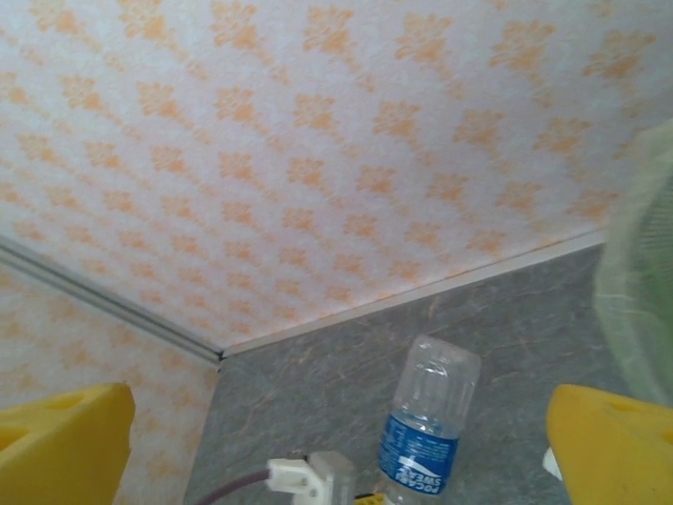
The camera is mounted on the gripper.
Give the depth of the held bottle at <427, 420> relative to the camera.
34.3 centimetres

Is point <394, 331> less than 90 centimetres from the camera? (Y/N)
Y

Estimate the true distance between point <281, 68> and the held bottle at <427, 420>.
37.6 centimetres

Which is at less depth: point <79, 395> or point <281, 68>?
point <79, 395>

